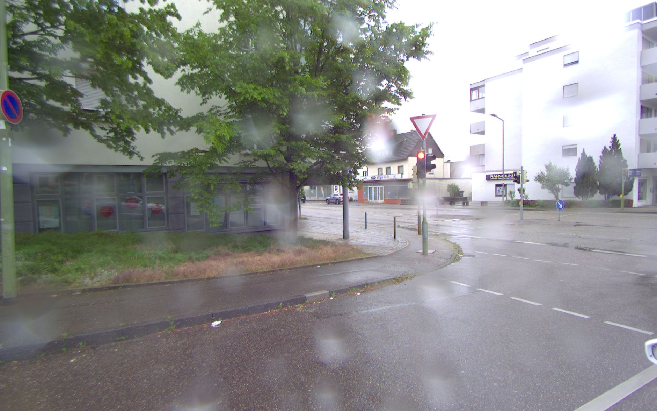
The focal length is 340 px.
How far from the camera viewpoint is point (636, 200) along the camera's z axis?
30.8 meters

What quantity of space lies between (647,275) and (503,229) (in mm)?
9576

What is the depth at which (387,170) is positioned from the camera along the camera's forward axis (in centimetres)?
5441

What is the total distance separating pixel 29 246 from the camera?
21.3 feet

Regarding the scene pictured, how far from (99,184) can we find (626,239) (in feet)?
61.1

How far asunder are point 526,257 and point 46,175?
46.1 feet

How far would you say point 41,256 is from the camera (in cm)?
624

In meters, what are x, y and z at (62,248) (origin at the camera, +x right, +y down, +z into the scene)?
(-5.05, 0.79, 6.53)

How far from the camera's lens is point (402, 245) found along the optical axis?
40.1 feet

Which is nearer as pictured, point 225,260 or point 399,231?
point 225,260

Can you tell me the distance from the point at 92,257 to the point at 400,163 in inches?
1895

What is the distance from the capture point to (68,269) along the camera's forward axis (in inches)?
222

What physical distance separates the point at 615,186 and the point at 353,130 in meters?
28.7

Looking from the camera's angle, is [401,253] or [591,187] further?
[591,187]

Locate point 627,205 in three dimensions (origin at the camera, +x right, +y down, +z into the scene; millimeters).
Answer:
(23475, -9, 26967)

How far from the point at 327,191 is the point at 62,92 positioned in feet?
193

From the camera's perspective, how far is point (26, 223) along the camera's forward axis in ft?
30.6

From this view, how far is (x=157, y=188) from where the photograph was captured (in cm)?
1127

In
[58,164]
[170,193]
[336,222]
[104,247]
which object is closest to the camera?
[104,247]

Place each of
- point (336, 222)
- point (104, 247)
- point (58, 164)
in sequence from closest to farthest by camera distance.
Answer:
point (104, 247) → point (58, 164) → point (336, 222)

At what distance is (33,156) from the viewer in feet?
30.4

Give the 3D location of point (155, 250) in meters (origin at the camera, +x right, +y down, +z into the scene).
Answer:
(-3.42, 0.87, 6.81)
